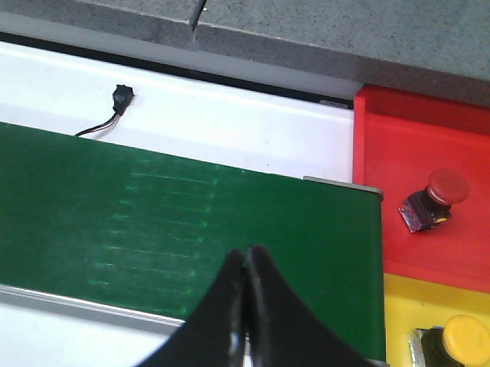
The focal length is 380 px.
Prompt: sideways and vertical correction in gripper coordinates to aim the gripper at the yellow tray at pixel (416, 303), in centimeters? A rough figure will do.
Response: 17 right / 18 down

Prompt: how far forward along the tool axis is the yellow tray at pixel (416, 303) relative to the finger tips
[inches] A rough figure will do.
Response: 8

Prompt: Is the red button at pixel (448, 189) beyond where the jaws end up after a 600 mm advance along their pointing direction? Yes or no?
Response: No

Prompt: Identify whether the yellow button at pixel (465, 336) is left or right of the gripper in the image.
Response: right

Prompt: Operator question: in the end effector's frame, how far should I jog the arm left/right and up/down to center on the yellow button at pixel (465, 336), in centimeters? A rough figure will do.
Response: 17 right / 15 down

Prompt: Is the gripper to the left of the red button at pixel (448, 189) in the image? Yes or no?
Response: Yes

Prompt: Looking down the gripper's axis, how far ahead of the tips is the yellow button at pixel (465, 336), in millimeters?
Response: 133

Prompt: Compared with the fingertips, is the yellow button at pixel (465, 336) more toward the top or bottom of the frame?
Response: Bottom

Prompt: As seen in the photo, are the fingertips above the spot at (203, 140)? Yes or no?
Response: No

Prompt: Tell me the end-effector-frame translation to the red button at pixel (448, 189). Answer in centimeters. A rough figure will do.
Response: 19 right / 7 down / 24 forward

